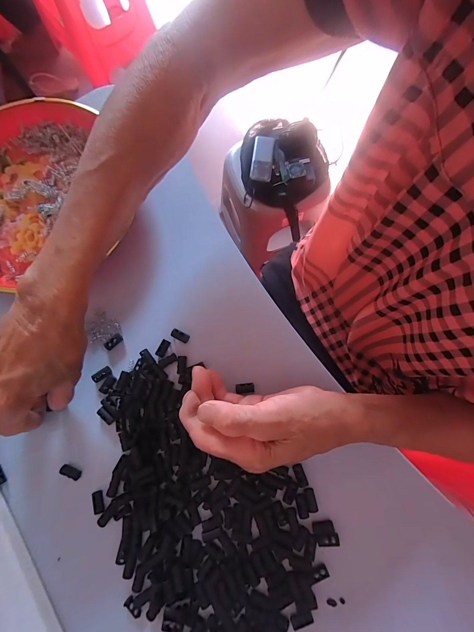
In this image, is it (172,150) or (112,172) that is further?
(172,150)

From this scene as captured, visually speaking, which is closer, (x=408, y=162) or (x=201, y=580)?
(x=408, y=162)

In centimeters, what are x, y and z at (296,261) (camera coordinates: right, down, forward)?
(8.7, -8.0, 43.3)

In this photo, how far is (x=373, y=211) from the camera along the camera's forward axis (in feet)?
0.821

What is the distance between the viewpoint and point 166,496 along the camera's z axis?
0.863ft

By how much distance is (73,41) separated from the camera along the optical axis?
44.09 inches

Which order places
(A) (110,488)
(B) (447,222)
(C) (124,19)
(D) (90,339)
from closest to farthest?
(B) (447,222)
(A) (110,488)
(D) (90,339)
(C) (124,19)

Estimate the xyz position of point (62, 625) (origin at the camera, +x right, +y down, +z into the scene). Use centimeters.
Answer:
(-15.1, 26.7, 25.5)

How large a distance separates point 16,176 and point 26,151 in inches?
1.32

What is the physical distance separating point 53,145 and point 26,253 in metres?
0.134

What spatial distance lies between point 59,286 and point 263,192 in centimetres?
64.7

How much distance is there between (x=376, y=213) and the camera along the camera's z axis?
9.74 inches

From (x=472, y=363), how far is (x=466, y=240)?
100 mm

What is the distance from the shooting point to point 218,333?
0.318 m

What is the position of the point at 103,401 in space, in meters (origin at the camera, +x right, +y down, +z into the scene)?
(-0.130, 0.084, 0.287)

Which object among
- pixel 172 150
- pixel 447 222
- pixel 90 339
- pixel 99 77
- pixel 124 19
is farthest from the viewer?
pixel 99 77

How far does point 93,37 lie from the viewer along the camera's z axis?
1136mm

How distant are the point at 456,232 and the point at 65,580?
423 millimetres

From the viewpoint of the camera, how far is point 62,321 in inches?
8.60

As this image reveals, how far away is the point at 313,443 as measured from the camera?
20.9cm

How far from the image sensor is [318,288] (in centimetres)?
41.2

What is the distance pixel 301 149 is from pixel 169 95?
25.16 inches

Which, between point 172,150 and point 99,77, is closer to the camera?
point 172,150
